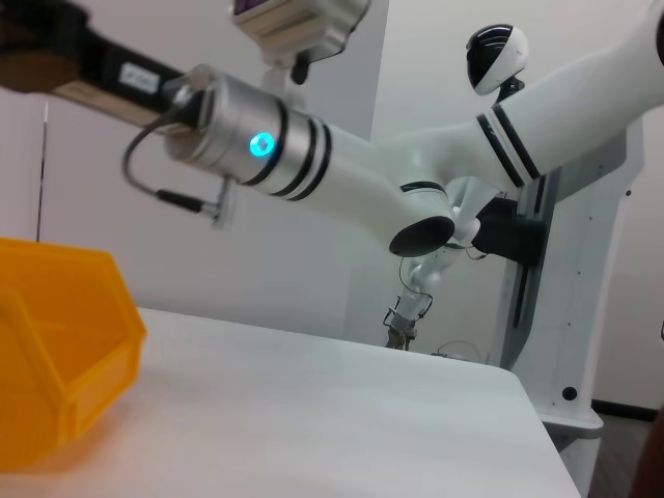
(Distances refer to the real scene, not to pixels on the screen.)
Q: Based on this photo, what's the distance between point column 118, row 277 and point column 507, row 323?
A: Looks like 68.3 inches.
Q: Is point column 264, row 303 nearer to the camera than point column 524, row 448, or the other way round?
A: Point column 524, row 448, it seems.
Q: Can you estimate how far point column 658, row 353 is from point column 362, row 465?
A: Around 108.3 inches.
Q: What distance is there between point column 524, row 448 and point column 423, row 453?
A: Around 3.8 inches, point to point.
Q: What's the distance to point column 118, row 277 from the camera position?
A: I'd say 19.4 inches.
Q: Which sits further from the lens, point column 423, row 453 or point column 507, row 323?
A: point column 507, row 323
Q: Give the range difference of point column 658, row 353 relative to point column 362, row 465.
A: About 91.8 inches further away.
